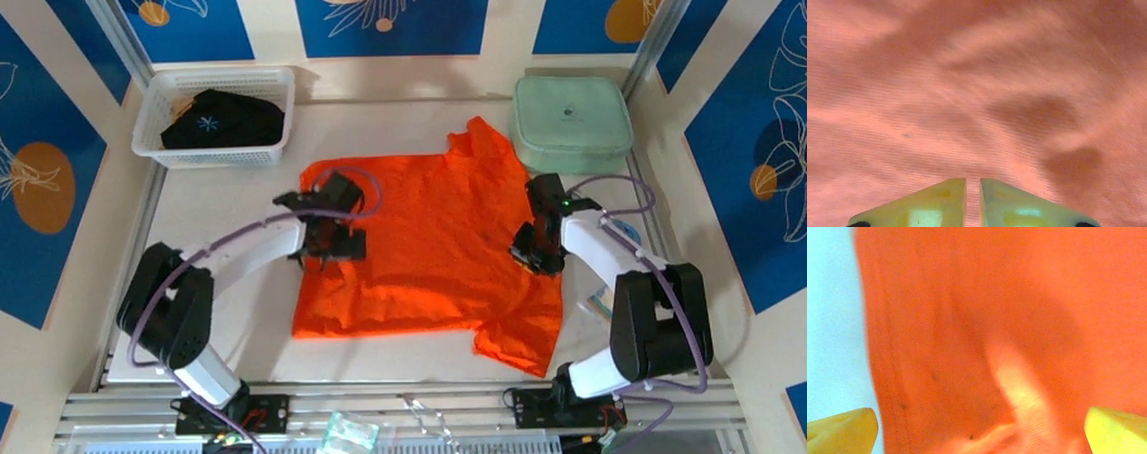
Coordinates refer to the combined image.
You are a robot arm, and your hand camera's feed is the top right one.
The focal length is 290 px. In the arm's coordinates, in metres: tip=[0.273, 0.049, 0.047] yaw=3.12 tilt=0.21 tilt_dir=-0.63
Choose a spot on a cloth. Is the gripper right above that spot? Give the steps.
Cloth: pixel (956, 45)
Going straight down, the gripper lands at: (986, 140)
Gap right in the picture ≈ -0.012 m
Gap up in the picture ≈ 0.042 m
Picture right, in the arm's axes = (cos(yaw), sin(yaw)) = (cos(3.12), sin(3.12)) = (-1.000, 0.022)
Picture up, in the arm's axes = (-sin(yaw), cos(yaw)) = (-0.022, -1.000)
Move = gap right × picture right + gap up × picture up = -0.012 × (-1.000, 0.022) + 0.042 × (-0.022, -1.000) = (0.011, -0.042) m
Goal = tip + move = (0.273, 0.049) + (0.011, -0.042) = (0.284, 0.007) m
Length of the move = √(0.011² + (-0.042)²) = 0.043 m
Lined up (within 0.02 m)? 0.043 ≥ 0.02, so no
